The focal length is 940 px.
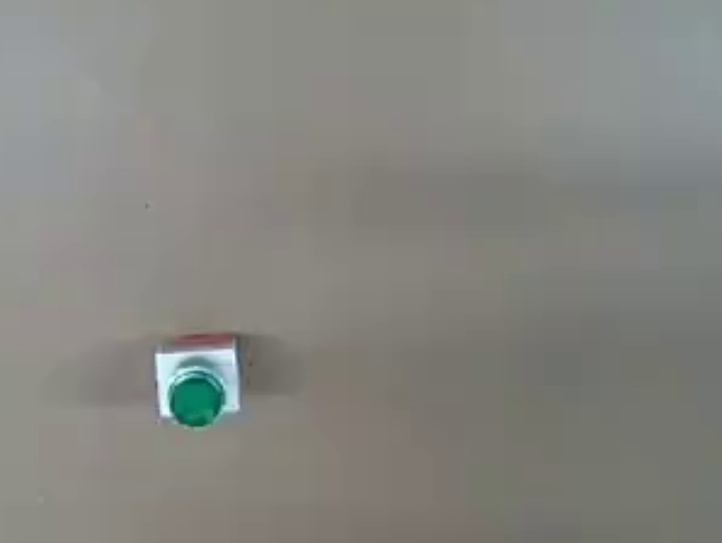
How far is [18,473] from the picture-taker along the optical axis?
459 millimetres

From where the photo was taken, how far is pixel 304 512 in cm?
48.5

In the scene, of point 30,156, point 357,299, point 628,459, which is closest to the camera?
point 30,156

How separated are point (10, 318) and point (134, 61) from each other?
13.9 centimetres

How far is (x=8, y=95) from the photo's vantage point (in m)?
0.433

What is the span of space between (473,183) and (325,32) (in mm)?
102

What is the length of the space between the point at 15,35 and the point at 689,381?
37.7 cm

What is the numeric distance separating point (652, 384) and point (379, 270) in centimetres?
15.5

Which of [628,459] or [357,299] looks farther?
[628,459]

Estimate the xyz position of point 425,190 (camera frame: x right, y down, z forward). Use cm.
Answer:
(3.0, -3.9, 47.0)

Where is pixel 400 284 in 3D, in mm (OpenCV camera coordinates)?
(18, 7, 475)

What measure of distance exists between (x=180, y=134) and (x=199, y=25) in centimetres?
5.1

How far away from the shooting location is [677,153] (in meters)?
0.486

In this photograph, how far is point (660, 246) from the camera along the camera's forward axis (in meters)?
0.492

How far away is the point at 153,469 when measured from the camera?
18.49 inches

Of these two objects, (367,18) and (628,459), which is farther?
(628,459)

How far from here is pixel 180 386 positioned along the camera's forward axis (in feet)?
1.286

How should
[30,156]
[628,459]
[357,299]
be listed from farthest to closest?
[628,459]
[357,299]
[30,156]

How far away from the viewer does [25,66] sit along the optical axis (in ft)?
1.419

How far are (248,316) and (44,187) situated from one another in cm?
11.7

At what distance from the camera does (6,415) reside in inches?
17.87

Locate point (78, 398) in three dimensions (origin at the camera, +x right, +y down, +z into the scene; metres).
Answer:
(-0.142, 0.064, 0.459)
